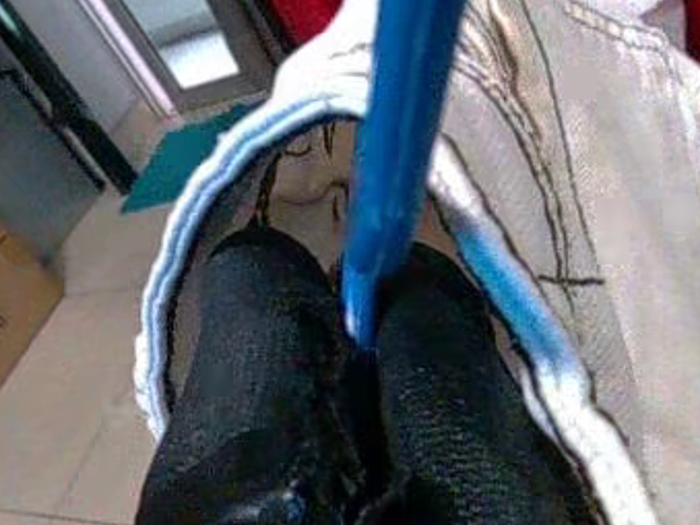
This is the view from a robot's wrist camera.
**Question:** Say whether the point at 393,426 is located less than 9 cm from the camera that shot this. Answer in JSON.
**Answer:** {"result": true}

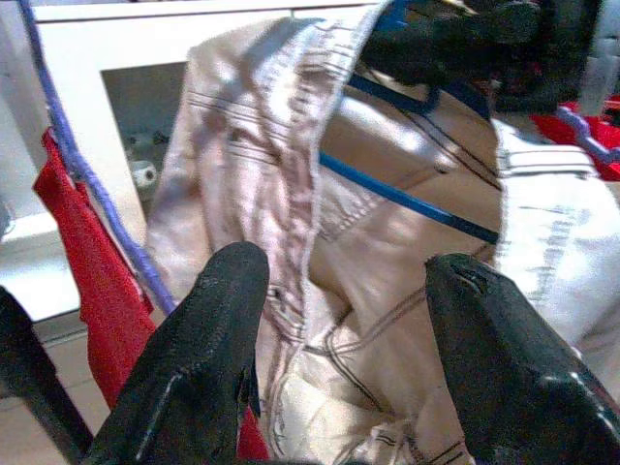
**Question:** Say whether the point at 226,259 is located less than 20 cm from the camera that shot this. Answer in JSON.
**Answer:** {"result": true}

